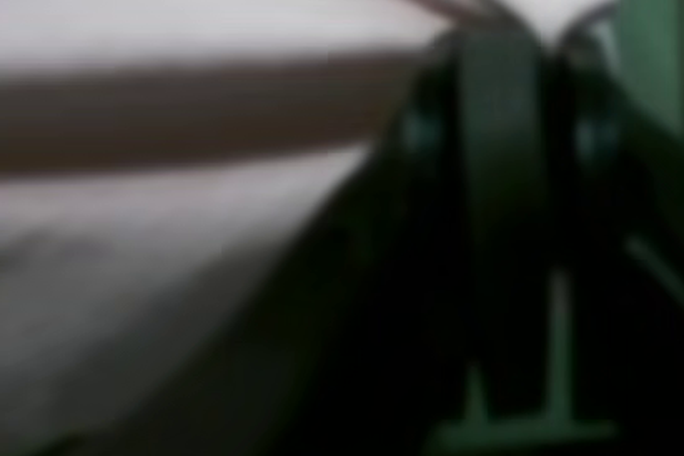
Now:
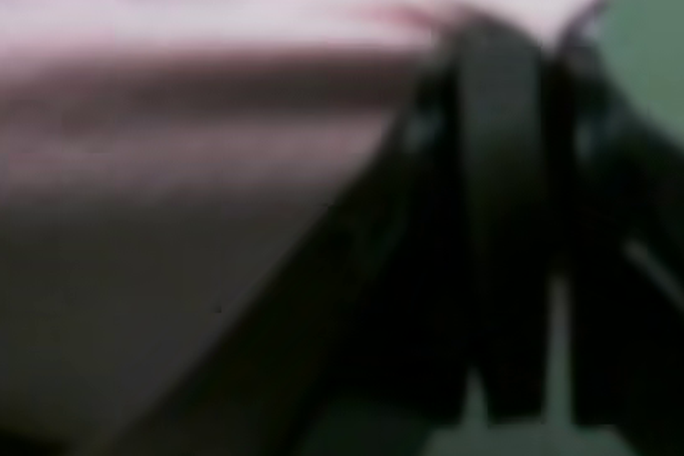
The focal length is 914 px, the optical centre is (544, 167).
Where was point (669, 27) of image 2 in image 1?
out of view
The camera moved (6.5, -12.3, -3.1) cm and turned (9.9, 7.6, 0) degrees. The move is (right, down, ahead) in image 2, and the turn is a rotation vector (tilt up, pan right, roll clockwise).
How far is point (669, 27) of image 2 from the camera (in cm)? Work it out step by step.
Match in image 1: out of view, so can't triangulate
Depth: about 37.0 cm
